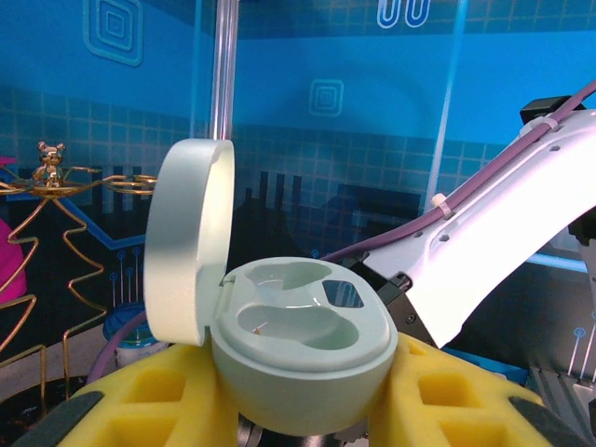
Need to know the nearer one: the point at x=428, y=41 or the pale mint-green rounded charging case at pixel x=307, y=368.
pale mint-green rounded charging case at pixel x=307, y=368
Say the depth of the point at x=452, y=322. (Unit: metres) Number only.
0.21
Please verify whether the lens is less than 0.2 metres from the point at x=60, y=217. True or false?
False
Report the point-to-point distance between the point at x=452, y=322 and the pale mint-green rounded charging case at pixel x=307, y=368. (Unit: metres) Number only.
0.17
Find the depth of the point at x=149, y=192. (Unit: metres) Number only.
0.34
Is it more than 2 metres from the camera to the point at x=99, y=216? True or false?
False
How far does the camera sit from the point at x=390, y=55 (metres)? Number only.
0.71
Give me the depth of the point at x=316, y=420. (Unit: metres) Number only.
0.07
